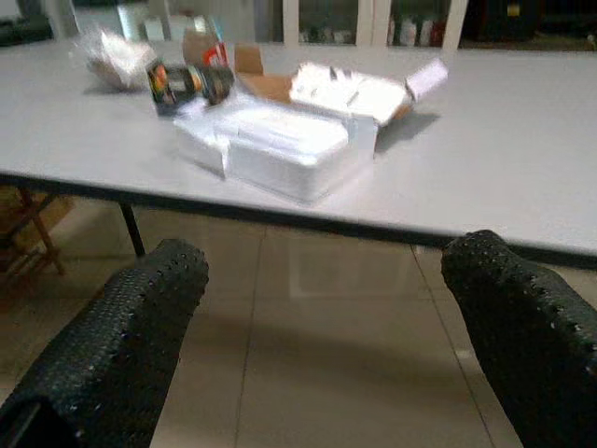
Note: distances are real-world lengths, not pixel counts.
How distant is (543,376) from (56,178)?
35.5 centimetres

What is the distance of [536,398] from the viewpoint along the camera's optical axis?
0.067 metres

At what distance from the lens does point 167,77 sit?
399mm

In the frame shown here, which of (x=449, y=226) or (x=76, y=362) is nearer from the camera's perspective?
(x=76, y=362)

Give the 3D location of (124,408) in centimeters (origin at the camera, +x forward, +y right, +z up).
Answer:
(6.2, -2.8, -3.1)

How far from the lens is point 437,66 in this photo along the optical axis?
1.285 feet

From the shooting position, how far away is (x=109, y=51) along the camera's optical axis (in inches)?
17.93

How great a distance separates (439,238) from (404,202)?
43mm

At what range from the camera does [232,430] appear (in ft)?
2.586

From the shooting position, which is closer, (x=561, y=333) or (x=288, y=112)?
(x=561, y=333)

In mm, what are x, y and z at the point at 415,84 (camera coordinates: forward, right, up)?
(361, 114, 129)

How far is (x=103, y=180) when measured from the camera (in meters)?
0.309

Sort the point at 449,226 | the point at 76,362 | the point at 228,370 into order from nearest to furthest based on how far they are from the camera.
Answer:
the point at 76,362, the point at 449,226, the point at 228,370

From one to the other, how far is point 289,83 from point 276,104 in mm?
66

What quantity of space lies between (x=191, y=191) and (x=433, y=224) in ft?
0.589

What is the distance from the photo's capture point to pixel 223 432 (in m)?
0.787

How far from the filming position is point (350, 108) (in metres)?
0.344

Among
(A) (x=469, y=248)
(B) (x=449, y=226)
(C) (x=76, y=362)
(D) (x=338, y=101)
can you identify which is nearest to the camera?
(C) (x=76, y=362)

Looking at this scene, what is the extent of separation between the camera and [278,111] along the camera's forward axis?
13.51 inches

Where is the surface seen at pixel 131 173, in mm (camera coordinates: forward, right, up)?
(319, -139, 39)

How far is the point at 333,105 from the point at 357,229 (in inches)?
5.54
